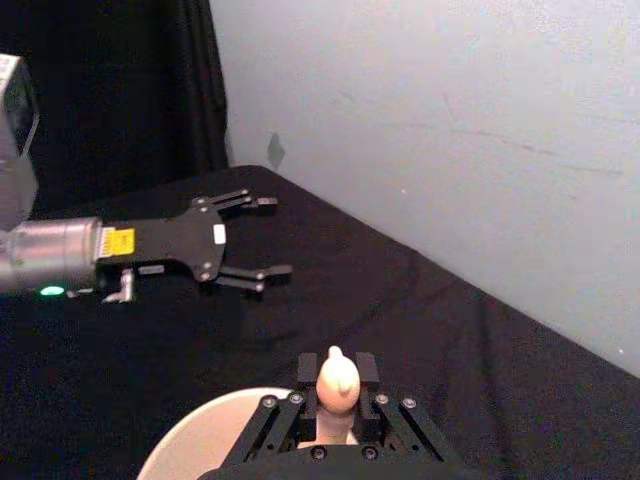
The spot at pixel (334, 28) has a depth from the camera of 54 cm.
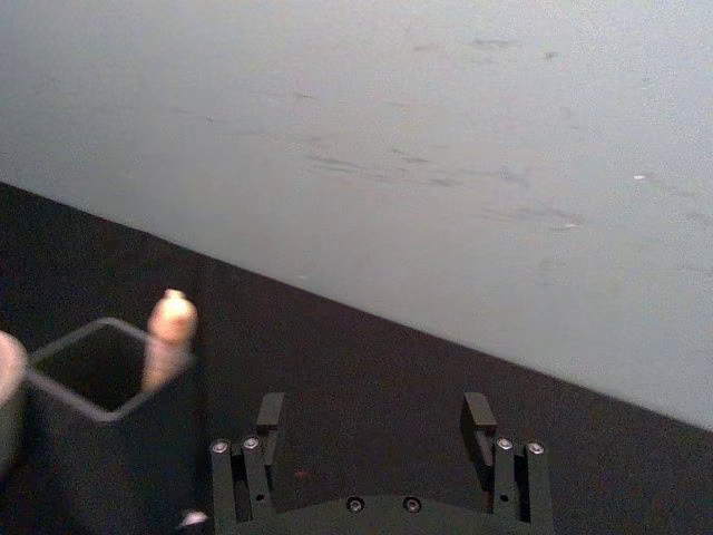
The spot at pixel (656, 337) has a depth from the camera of 39 cm.
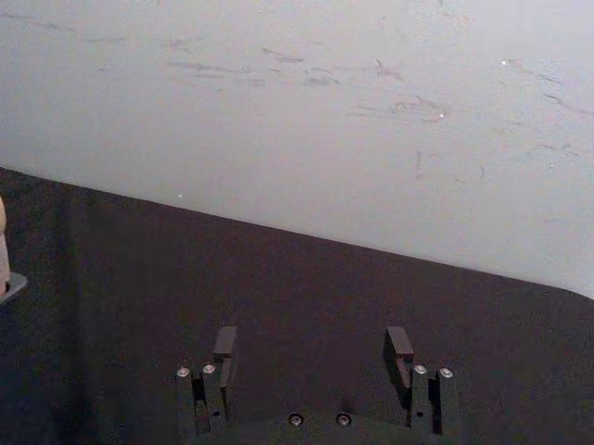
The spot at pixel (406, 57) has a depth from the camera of 32 cm.
